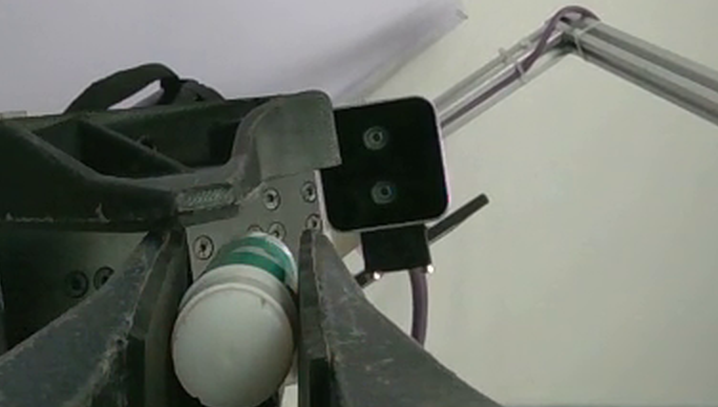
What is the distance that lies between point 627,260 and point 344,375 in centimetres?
139.9

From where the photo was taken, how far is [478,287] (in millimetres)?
1304

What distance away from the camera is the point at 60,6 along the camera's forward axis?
2.423ft

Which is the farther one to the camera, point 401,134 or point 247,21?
point 247,21

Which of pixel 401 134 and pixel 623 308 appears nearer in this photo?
pixel 401 134

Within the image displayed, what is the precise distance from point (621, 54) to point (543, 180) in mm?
450

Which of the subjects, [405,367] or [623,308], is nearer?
[405,367]

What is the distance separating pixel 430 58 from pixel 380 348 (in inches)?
36.59

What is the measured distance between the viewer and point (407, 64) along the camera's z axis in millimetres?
961

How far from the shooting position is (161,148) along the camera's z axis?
0.691 ft

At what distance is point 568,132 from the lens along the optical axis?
121.5 cm

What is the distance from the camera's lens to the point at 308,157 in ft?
0.758

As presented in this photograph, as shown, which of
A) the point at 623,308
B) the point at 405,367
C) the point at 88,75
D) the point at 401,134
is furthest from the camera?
the point at 623,308

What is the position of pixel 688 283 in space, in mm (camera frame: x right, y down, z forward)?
(569, 136, 1505)

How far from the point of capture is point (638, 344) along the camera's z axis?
153.6 cm

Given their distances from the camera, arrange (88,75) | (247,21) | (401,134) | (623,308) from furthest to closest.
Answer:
(623,308) > (247,21) > (88,75) > (401,134)

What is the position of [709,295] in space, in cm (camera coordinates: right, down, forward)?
(61.9, 16.0, 154.4)

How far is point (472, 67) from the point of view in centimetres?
103.5

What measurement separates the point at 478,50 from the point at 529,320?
0.539 m

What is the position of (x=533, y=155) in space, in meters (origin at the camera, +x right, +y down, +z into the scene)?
(0.247, -0.070, 1.211)

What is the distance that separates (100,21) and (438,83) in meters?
0.429

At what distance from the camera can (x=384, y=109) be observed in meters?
0.278

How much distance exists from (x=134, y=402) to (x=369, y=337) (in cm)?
2.9
